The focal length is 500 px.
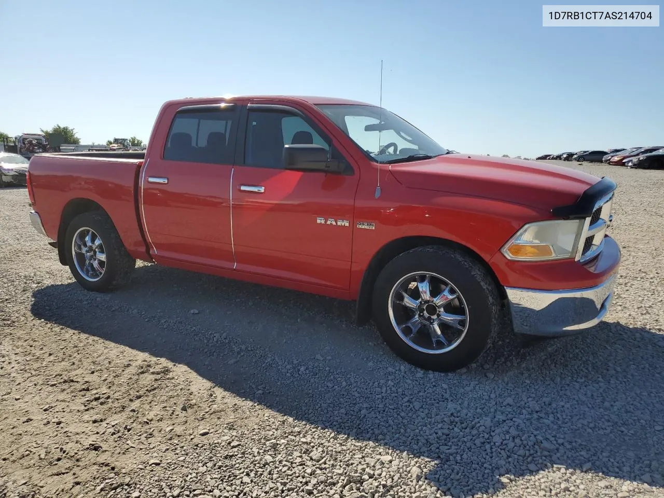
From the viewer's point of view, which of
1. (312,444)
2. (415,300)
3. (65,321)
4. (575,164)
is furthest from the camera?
(575,164)

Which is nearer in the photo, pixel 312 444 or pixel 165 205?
pixel 312 444

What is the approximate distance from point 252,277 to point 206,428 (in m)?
1.63

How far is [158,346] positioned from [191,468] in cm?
166

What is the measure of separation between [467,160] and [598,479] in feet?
7.93

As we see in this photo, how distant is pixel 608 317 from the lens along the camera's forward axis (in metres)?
4.42

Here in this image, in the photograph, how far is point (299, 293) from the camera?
5195mm

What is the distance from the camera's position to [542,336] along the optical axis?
326 centimetres

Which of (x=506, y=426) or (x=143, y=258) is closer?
(x=506, y=426)

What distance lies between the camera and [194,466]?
2559mm

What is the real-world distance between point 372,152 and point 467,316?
142cm

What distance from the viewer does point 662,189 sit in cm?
1609

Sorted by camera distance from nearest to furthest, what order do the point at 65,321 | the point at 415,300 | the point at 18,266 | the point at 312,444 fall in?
the point at 312,444
the point at 415,300
the point at 65,321
the point at 18,266

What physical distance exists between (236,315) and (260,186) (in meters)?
1.30

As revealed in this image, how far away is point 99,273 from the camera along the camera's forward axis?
5332 millimetres

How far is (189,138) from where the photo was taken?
4641mm

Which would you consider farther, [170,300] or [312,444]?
[170,300]

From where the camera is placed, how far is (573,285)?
311 cm

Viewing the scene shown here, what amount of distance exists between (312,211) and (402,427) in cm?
171

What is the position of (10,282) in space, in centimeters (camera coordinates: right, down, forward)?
(-372, 39, 573)

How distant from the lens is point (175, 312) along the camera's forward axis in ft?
15.6

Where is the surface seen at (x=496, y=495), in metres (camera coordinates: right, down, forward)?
(0.78, 1.17, 2.36)

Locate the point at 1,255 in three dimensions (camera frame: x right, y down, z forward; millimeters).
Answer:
(-4753, 93, 7129)
